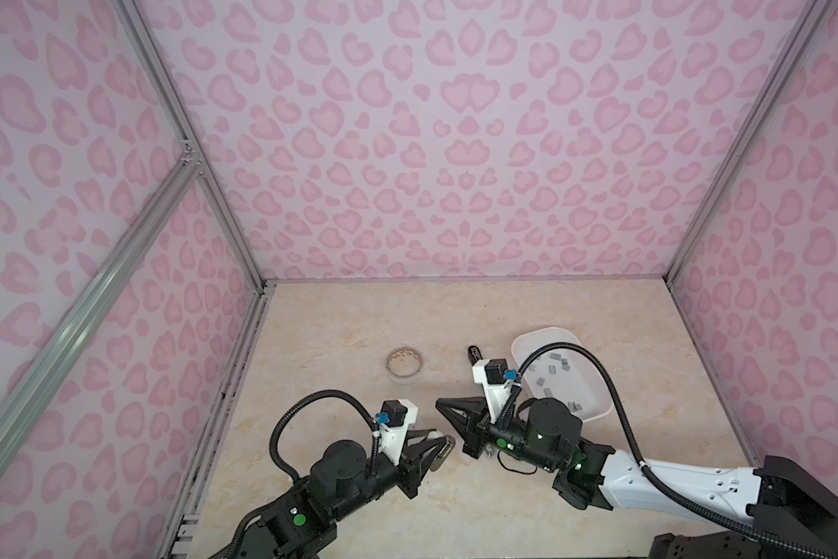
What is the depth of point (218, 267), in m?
1.087
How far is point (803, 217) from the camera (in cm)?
83.1
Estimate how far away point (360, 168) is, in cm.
101.1
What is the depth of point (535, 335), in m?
1.033
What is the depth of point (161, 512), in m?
0.868
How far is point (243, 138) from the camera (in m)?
0.948
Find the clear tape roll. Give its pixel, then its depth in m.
(405, 362), 1.055 m
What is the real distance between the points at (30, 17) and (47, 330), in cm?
43.4
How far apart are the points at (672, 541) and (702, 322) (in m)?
0.678
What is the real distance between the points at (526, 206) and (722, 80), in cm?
46.0
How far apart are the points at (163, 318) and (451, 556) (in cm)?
73.7
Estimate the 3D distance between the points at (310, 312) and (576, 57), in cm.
85.7
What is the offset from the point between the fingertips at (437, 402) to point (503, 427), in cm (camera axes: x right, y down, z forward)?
9.7, 1.9, -9.1
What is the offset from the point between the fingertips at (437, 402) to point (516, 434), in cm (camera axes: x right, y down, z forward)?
11.9, 3.2, -7.6
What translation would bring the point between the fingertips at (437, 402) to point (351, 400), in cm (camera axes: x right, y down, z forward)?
-11.7, -2.7, -12.3
